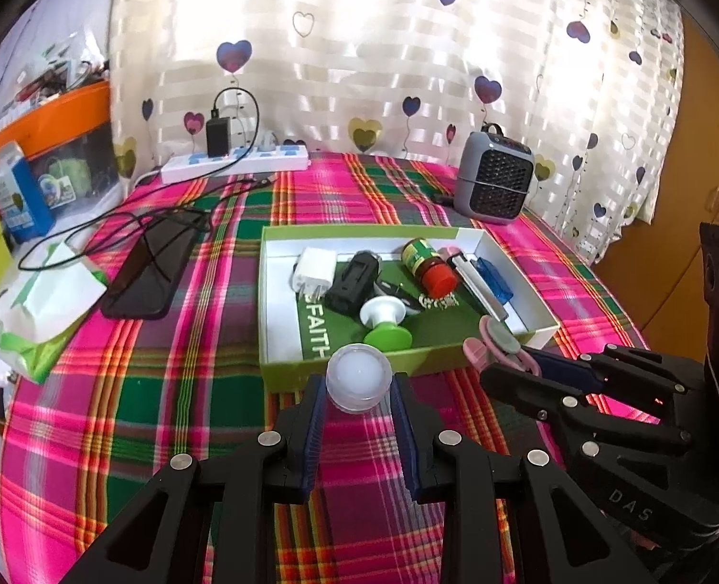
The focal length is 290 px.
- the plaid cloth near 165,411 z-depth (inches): 5.9
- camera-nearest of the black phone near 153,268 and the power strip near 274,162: black phone
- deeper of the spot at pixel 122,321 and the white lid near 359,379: spot at pixel 122,321
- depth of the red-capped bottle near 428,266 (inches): 9.9
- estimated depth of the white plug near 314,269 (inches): 9.4
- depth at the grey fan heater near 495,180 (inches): 14.0
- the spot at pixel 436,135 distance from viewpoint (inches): 21.7
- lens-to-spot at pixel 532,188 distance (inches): 26.5
